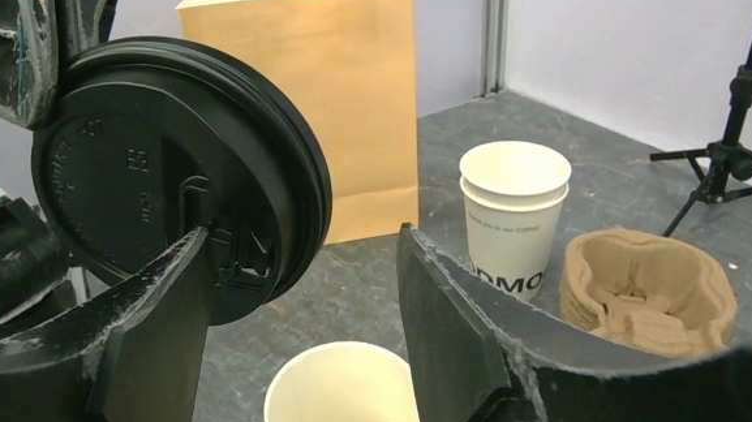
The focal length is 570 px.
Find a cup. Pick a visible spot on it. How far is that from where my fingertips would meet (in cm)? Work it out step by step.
Where the fingertips would meet: pixel (304, 241), depth: about 15.0 cm
Cup: pixel (514, 182), depth: about 45.4 cm
Forward = object depth - fingertip depth = 45.4 - 15.0 = 30.4 cm
Right of the fingertips: about 16.6 cm
Down from the fingertips: about -1.3 cm
Distance = sqrt(forward^2 + right^2 + down^2) = sqrt(30.4^2 + 16.6^2 + (-1.3)^2) = 34.7 cm
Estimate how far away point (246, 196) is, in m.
0.139
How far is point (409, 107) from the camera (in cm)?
55.5
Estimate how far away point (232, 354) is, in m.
0.495
